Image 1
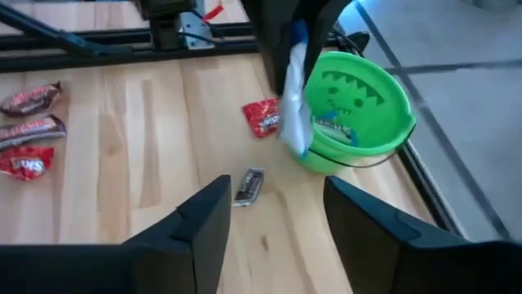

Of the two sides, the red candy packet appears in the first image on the left.
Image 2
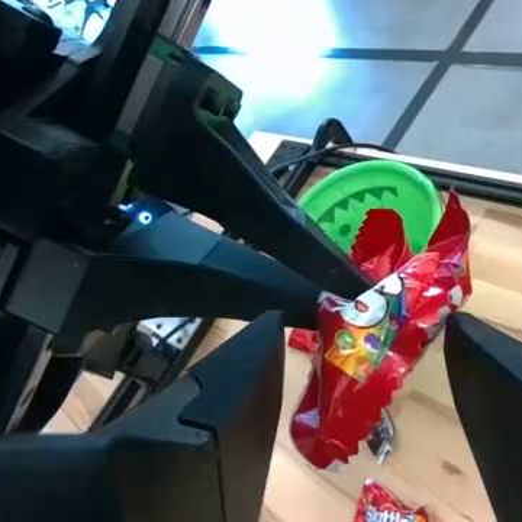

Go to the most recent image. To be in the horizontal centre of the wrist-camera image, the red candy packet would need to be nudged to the left.
